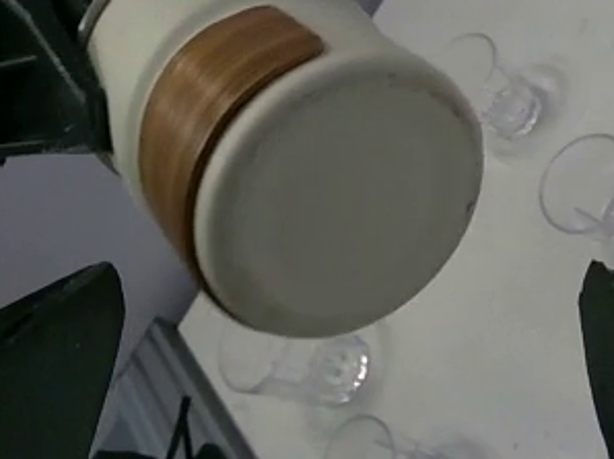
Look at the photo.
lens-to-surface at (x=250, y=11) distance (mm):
164
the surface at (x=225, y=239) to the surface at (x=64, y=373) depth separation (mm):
25
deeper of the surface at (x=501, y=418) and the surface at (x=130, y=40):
surface at (x=501, y=418)
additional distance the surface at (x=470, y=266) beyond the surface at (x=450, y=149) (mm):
435
